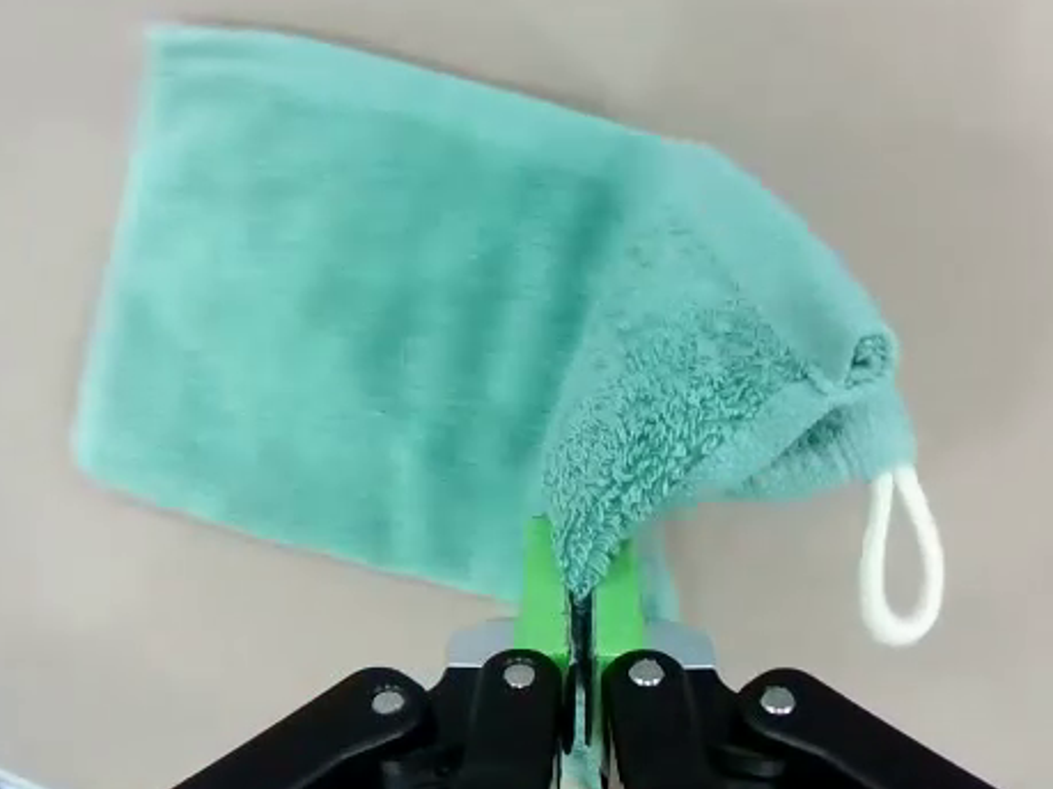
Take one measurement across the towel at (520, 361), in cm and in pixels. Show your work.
Actual size ~ 18.0 cm
Edges: (464, 589), (582, 115)
Size in the image = sqrt((582 - 464)**2 + (589 - 115)**2) = 488 px
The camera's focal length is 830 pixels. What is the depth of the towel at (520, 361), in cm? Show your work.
Depth = focal length * actual size / size in the image = 830 * 18.0 / 488 = 30.6 cm
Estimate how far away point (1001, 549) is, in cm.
33.6
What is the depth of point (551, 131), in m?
0.28
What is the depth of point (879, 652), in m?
0.34
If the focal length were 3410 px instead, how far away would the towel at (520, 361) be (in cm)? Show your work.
Depth = focal length * actual size / size in the image = 3410 * 18.0 / 488 = 125.8 cm
